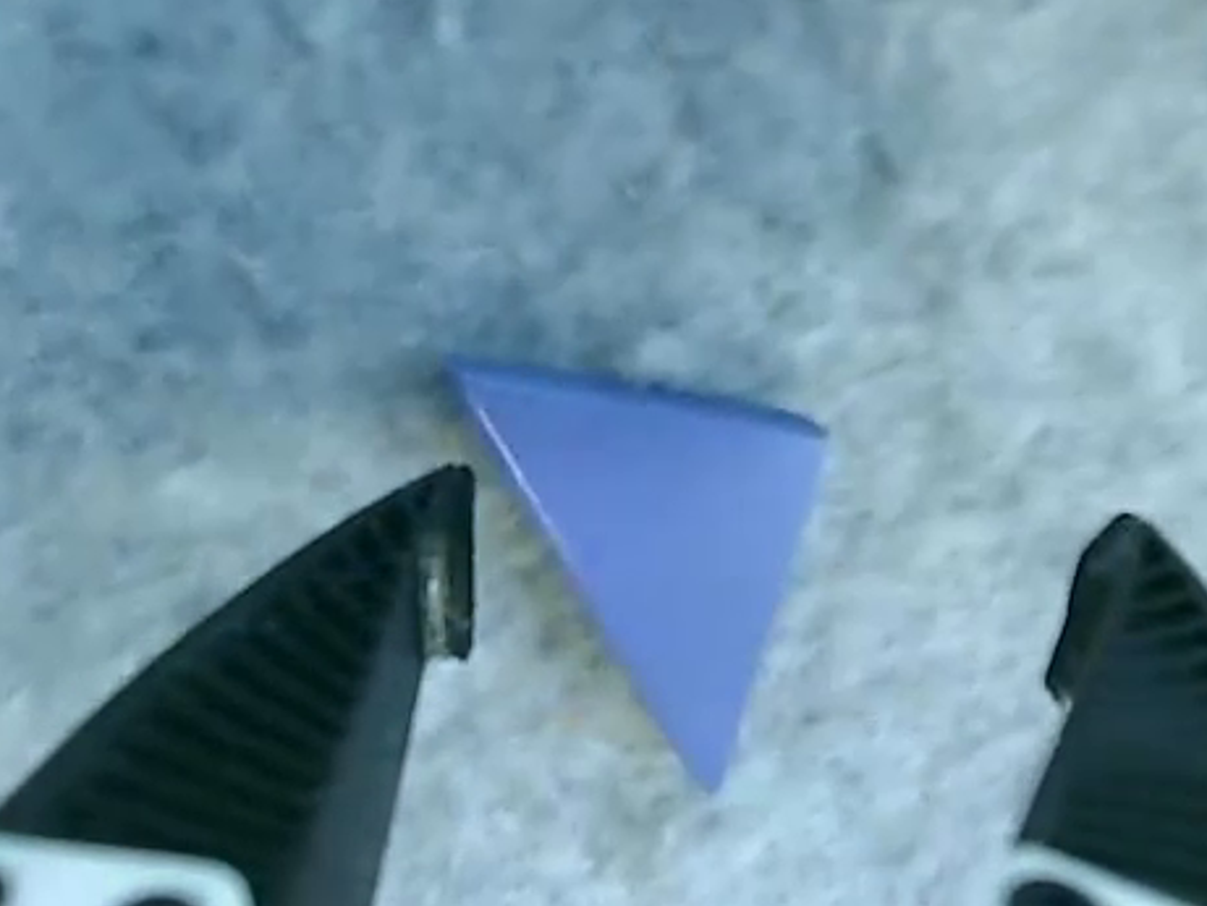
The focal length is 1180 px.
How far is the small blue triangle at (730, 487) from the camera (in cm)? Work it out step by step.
Physical size ≈ 3.4 cm
Opposite edges: (573, 581), (823, 433)
Size in pixels = sqrt((823 - 573)^2 + (581 - 433)^2) = 291 px
Depth = focal length * physical size / size in pixels = 1180 * 3.4 / 291 = 13.8 cm
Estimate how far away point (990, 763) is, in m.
0.179
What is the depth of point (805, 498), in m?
0.138
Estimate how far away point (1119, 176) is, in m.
0.163
